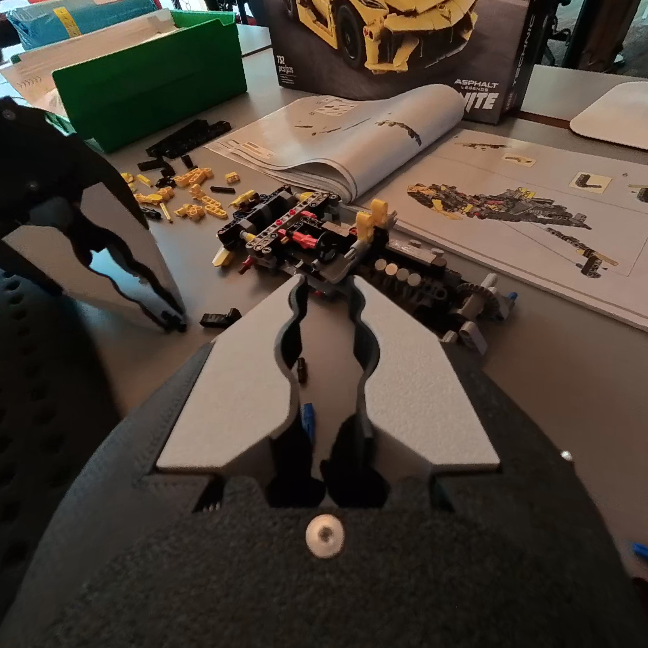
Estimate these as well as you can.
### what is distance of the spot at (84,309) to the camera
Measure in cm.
The spot at (84,309) sits about 27.3 centimeters away.

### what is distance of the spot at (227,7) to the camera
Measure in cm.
The spot at (227,7) sits about 288.5 centimeters away.

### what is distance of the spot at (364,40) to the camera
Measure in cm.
The spot at (364,40) sits about 40.5 centimeters away.

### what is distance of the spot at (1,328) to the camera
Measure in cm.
The spot at (1,328) sits about 24.1 centimeters away.

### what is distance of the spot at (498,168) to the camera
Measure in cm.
The spot at (498,168) sits about 30.9 centimeters away.

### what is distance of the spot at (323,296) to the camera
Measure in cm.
The spot at (323,296) sits about 24.5 centimeters away.

